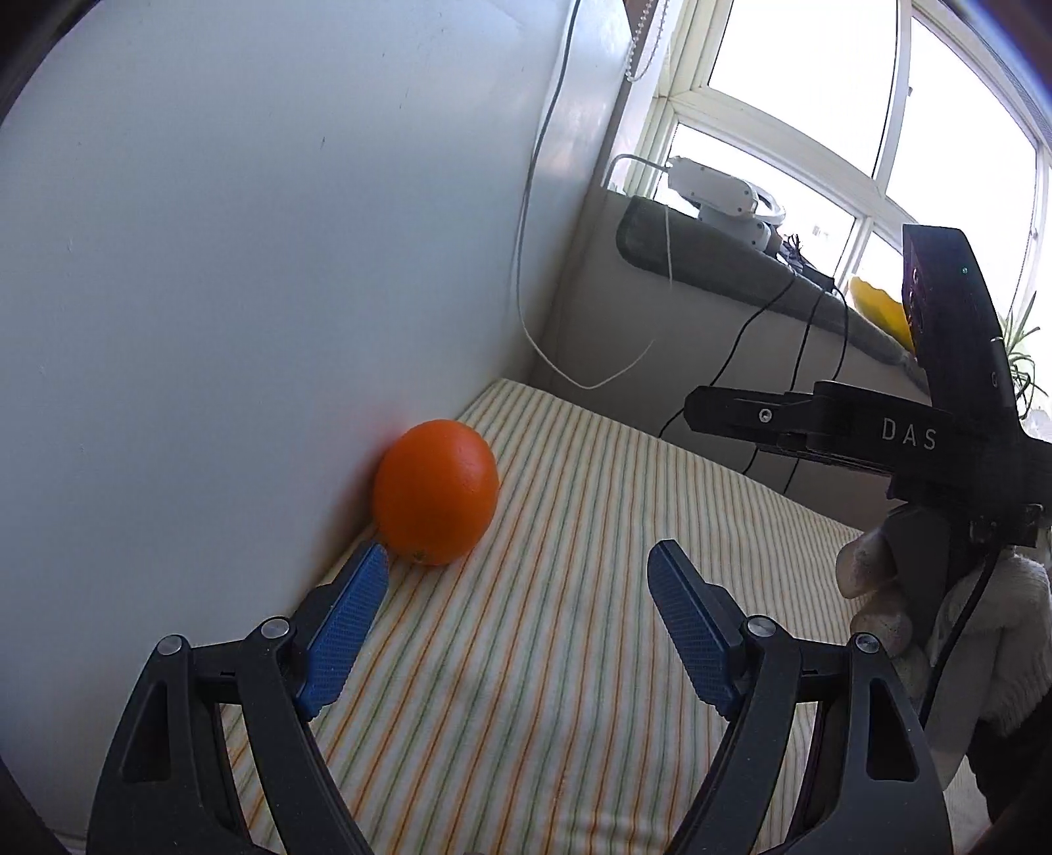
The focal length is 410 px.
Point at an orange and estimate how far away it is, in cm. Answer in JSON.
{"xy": [436, 485], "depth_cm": 17.3}
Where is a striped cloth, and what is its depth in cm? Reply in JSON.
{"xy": [517, 705], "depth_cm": 14.4}
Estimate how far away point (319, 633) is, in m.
0.072
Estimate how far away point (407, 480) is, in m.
0.172
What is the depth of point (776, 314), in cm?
38.1
